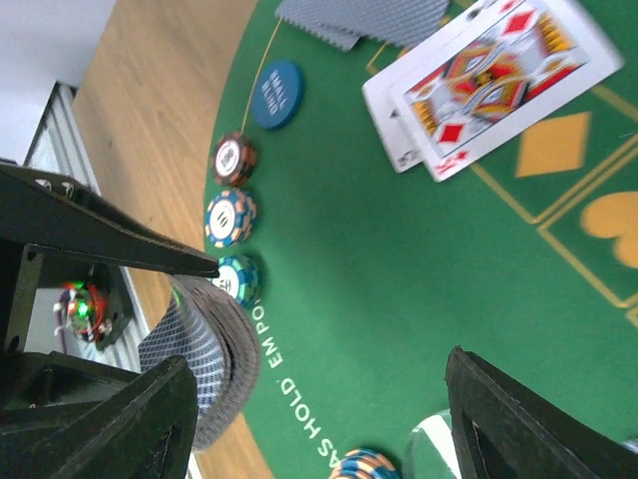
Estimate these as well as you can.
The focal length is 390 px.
Poking the card seen at (528, 55) so it drifts toward the chip seen at (233, 159): left or right side, as the camera sees it?
=> right
If the left and right halves of the photo were swapped, would the card seen at (528, 55) end up in the left half?
=> yes
Which fits the blank to make this true, closer to or farther from: 'the chip seen at (233, 159) is ___ the camera than the card seen at (528, 55)'?
=> farther from
Which of the card seen at (528, 55) or the chip seen at (233, 159) has the larger y coordinate if y increases upward in the image?
=> the card
Would the card seen at (528, 55) lead if the card seen at (528, 55) and the chip seen at (233, 159) got reeled in toward the camera together?
=> yes
